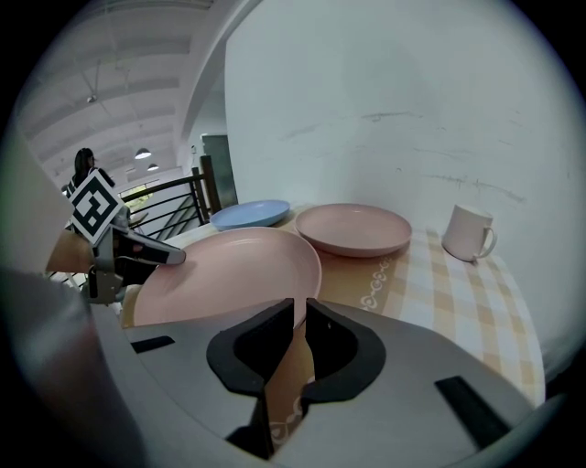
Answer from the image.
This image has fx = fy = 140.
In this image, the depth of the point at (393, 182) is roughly 319 millimetres.
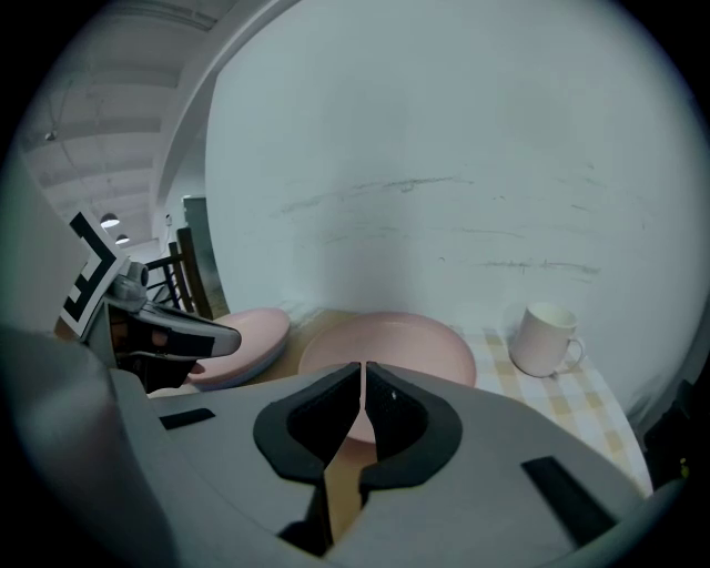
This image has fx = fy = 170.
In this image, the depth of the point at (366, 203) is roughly 331 millimetres.
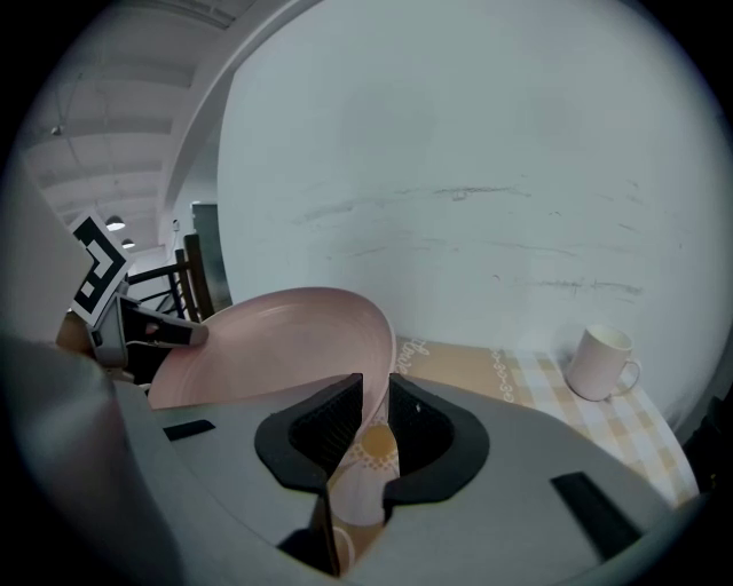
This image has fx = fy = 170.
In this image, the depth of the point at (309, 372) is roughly 161 millimetres.
